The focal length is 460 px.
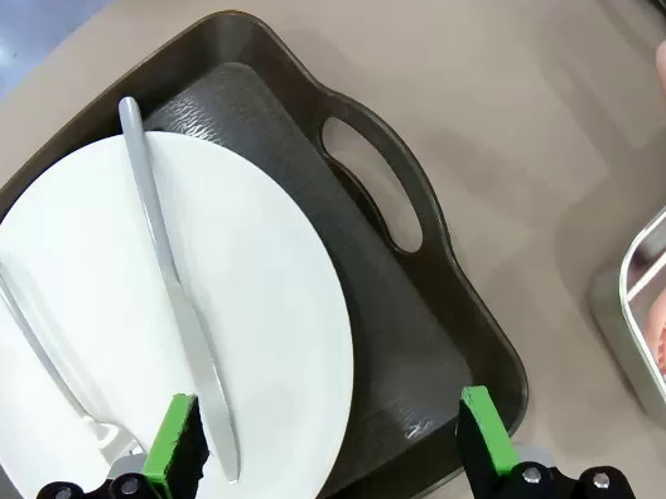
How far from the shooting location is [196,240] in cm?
23.4

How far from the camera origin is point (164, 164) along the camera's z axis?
239 millimetres

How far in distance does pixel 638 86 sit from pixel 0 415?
473 millimetres

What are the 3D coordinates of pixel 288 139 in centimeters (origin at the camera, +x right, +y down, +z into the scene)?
(-2.5, -6.3, 25.7)

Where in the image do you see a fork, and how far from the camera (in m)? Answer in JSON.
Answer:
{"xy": [43, 345], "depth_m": 0.237}

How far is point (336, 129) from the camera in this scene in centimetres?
25.7

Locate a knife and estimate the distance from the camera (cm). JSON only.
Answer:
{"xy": [174, 294], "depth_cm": 23.2}

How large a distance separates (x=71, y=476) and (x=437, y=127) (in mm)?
303

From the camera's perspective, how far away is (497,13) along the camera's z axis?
261 millimetres

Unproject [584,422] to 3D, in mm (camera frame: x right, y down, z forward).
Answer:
(141, 95, 216)

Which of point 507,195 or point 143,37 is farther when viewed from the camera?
point 143,37

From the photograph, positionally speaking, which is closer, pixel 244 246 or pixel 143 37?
pixel 244 246

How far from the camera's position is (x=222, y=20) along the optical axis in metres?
0.246

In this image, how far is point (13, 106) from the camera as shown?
11.41 inches

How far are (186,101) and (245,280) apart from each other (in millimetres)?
126

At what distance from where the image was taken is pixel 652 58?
0.246 metres

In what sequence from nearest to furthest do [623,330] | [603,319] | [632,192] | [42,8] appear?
[623,330]
[603,319]
[632,192]
[42,8]

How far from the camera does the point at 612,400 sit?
0.216 metres

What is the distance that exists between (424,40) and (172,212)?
0.597 ft
